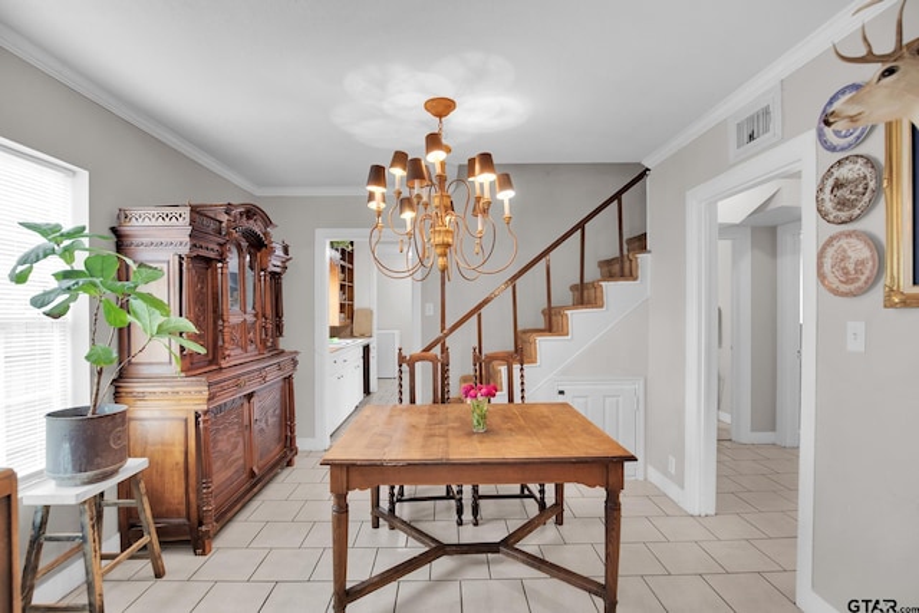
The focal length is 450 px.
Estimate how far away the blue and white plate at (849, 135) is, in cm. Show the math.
Opposite edges: (845, 84), (845, 152)
Actual size ~ 28.7 cm
Size in pixels = 152 - 84 = 68 px
Depth = focal length * actual size / size in pixels = 450 * 28.7 / 68 = 189.9 cm
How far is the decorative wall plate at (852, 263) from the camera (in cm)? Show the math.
Opposite edges: (848, 229), (848, 297)
Actual size ~ 28.3 cm
Size in pixels = 297 - 229 = 68 px
Depth = focal length * actual size / size in pixels = 450 * 28.3 / 68 = 187.3 cm
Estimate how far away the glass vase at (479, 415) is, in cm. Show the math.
Opposite edges: (478, 398), (481, 432)
Actual size ~ 17.0 cm
Size in pixels = sqrt((481 - 478)**2 + (432 - 398)**2) = 34 px
Depth = focal length * actual size / size in pixels = 450 * 17.0 / 34 = 225.0 cm
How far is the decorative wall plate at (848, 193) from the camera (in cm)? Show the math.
Opposite edges: (848, 154), (848, 224)
Actual size ~ 28.8 cm
Size in pixels = 224 - 154 = 70 px
Depth = focal length * actual size / size in pixels = 450 * 28.8 / 70 = 185.1 cm
